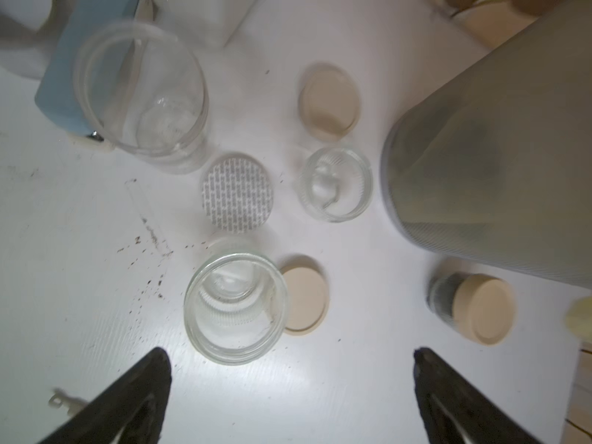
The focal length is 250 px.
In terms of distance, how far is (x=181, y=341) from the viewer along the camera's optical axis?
280 millimetres

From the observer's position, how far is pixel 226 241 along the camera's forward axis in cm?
29.3

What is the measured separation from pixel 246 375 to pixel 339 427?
0.153 m

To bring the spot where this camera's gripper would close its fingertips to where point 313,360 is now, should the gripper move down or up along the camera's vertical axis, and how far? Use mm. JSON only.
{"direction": "down", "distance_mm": 121}

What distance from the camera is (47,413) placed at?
24.4cm

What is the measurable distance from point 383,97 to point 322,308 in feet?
0.938

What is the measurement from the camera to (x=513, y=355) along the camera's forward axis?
1.436 ft

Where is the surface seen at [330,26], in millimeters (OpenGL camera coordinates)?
(45, 243, -329)

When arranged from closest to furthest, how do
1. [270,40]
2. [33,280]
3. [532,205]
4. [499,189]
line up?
[532,205] < [499,189] < [33,280] < [270,40]

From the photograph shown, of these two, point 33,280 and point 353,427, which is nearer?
point 33,280

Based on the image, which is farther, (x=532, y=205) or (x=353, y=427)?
(x=353, y=427)

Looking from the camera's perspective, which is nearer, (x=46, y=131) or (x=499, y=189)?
(x=499, y=189)

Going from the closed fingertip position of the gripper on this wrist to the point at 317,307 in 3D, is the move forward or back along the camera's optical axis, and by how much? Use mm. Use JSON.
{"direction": "forward", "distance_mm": 215}

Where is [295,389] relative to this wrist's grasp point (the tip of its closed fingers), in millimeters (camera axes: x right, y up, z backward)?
(0, -153, -225)

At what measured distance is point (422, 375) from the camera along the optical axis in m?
0.090

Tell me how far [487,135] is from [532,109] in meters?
0.034

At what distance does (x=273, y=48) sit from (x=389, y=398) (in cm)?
47.5

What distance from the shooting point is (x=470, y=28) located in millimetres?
405

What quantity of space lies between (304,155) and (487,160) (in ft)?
0.621

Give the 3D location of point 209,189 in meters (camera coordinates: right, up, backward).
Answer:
(-0.099, 0.034, -0.279)

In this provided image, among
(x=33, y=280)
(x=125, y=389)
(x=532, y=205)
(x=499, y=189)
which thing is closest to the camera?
(x=125, y=389)

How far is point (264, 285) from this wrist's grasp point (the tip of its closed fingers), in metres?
0.215

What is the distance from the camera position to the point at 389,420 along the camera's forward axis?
363 mm

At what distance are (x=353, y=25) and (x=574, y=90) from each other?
260 mm

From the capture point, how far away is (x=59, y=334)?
0.806 feet

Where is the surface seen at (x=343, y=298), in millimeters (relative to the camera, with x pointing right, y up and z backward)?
(64, -98, -339)

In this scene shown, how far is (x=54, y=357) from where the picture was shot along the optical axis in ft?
0.804
